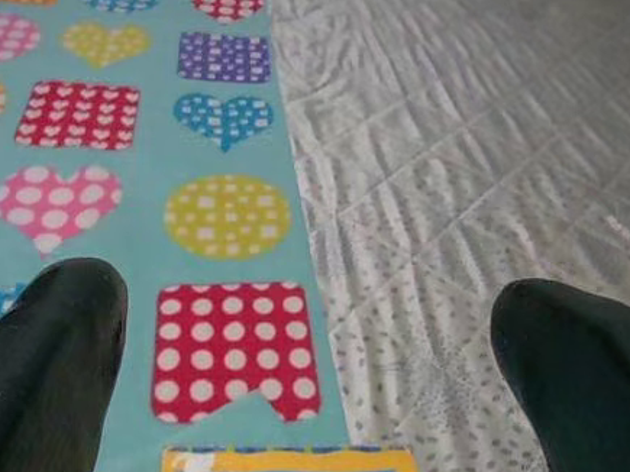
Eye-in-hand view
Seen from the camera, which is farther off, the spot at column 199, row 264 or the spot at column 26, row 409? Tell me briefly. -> Probably the spot at column 199, row 264.
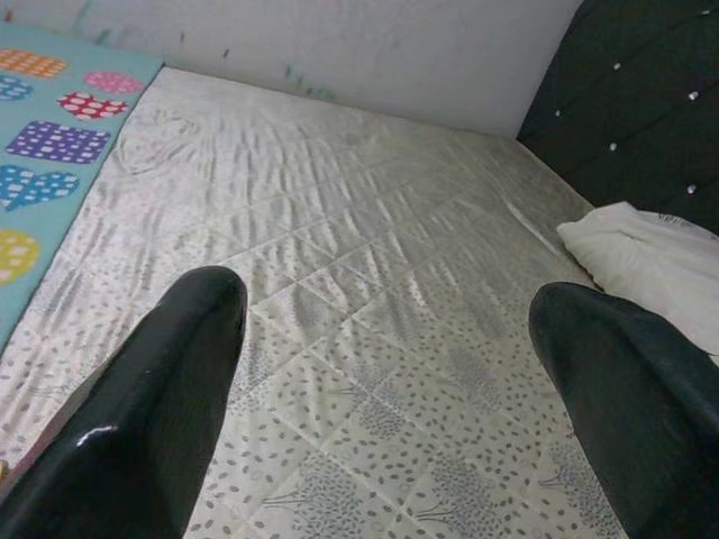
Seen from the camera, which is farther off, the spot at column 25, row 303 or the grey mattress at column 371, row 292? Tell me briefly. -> Probably the grey mattress at column 371, row 292.
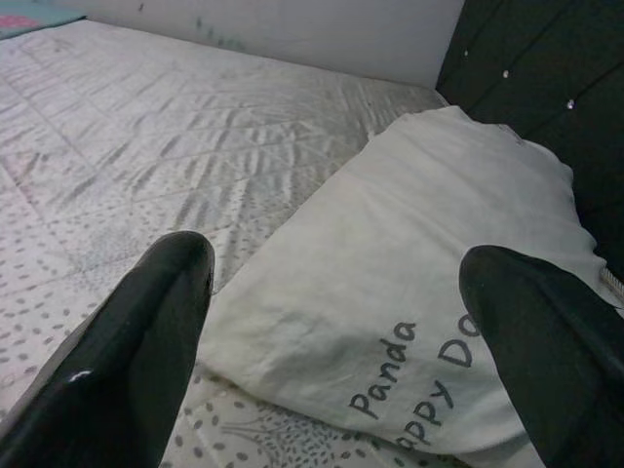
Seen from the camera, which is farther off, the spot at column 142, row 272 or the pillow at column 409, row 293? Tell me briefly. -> Probably the pillow at column 409, row 293.
